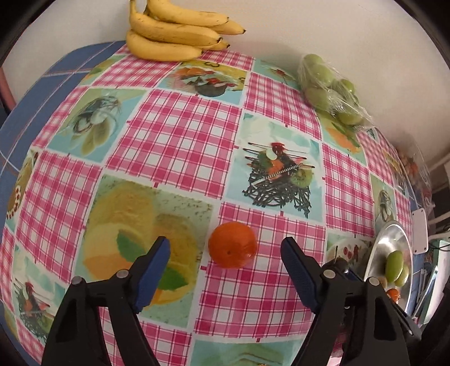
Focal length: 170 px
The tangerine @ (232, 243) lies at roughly 0.117 meters from the camera.
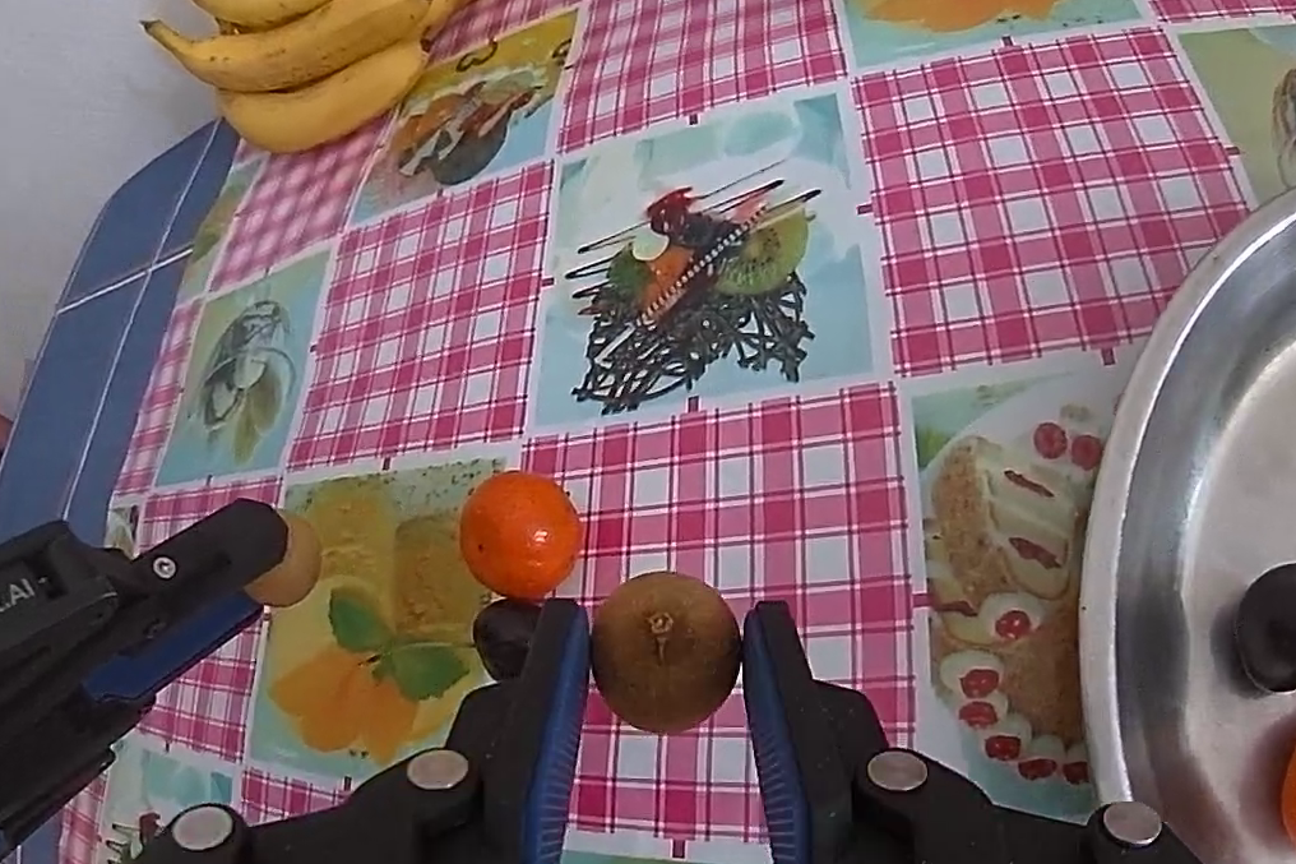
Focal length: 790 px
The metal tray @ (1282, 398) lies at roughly 0.160 meters from the camera.
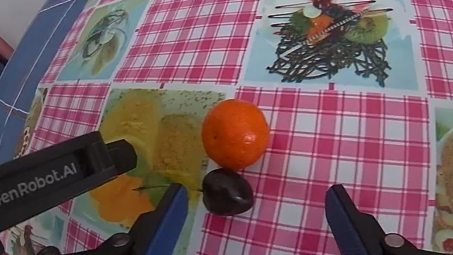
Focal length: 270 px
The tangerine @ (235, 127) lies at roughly 0.130 meters from the camera.
